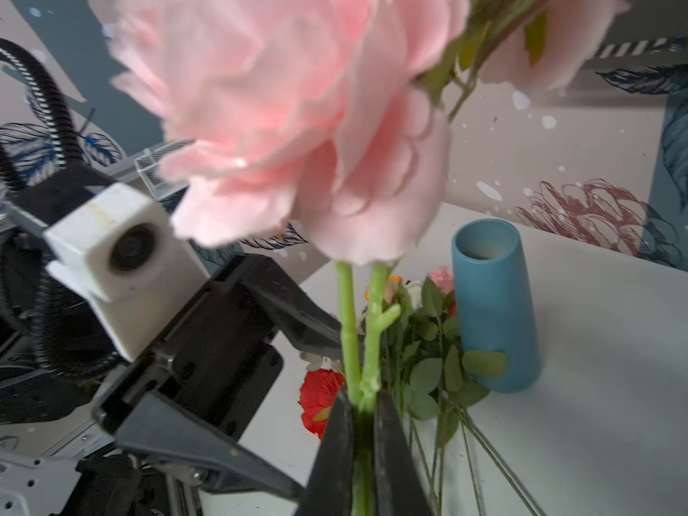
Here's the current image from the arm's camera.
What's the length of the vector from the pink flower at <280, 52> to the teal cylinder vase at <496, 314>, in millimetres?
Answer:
366 millimetres
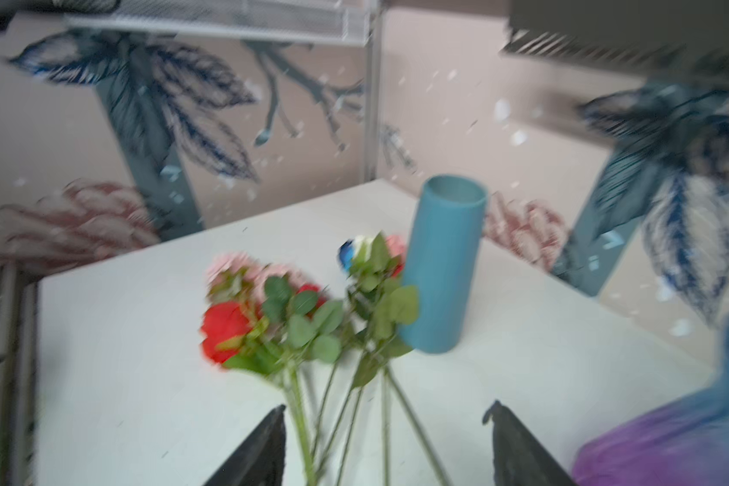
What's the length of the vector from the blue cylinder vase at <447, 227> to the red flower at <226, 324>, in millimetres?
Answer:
287 millimetres
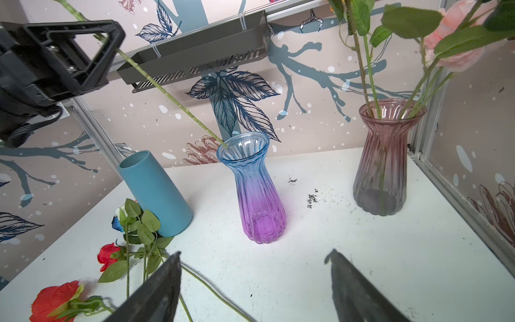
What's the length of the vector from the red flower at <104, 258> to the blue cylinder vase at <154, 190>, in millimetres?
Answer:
201 millimetres
